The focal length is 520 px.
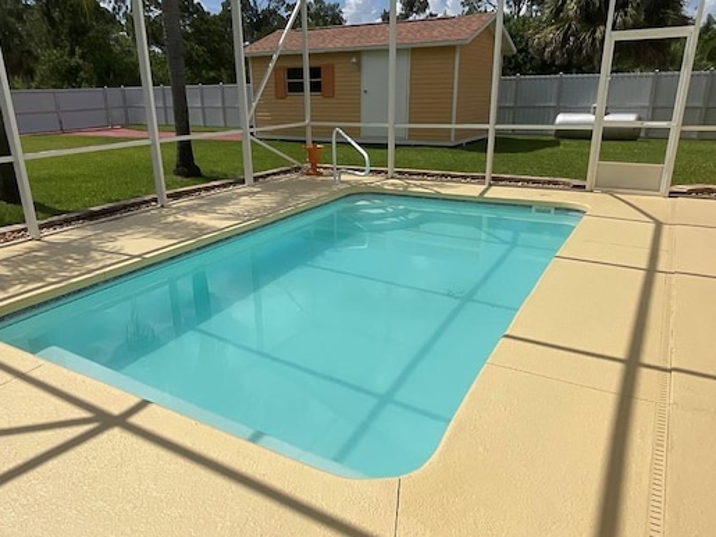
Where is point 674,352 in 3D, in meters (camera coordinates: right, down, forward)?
(1.90, 0.51, 3.19)

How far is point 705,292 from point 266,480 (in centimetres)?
367

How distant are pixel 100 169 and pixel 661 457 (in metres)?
11.3

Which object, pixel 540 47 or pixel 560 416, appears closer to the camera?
pixel 560 416

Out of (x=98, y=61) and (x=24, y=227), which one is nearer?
(x=24, y=227)

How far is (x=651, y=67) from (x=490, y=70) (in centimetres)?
638

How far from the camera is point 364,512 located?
1.98 meters

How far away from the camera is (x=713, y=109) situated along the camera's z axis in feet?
48.8

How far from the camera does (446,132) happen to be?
14026 millimetres

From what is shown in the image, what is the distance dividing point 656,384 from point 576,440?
77 cm

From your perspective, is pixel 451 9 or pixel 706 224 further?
pixel 451 9

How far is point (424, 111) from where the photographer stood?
1423 cm

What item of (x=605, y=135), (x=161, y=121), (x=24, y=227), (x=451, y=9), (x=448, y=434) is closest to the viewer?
(x=448, y=434)

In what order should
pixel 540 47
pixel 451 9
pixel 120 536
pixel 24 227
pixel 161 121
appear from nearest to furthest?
pixel 120 536 → pixel 24 227 → pixel 451 9 → pixel 540 47 → pixel 161 121

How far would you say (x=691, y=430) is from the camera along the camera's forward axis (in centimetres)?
247

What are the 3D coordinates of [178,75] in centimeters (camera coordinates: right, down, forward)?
(-326, -350, 933)

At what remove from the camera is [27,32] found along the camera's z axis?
85.3ft

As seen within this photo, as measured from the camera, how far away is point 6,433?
2436 millimetres

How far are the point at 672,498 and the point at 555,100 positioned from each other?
17.2 meters

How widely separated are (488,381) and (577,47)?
60.2ft

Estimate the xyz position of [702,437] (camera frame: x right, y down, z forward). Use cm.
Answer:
(156, 77, 242)

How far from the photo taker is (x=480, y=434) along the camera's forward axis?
2.46 m

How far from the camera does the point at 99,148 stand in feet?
20.0
